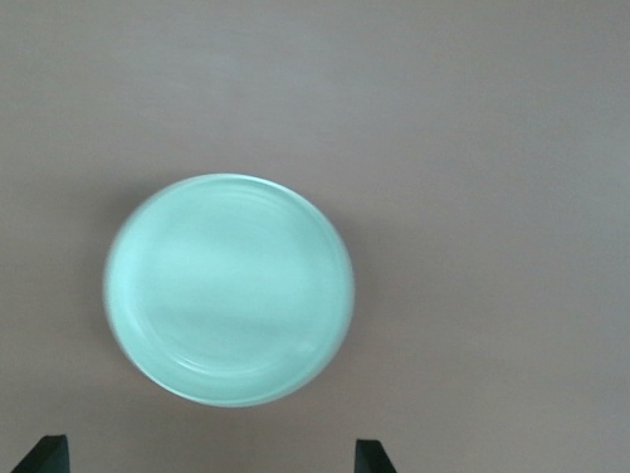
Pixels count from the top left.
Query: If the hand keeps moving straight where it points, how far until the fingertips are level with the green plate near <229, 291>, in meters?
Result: 0.258
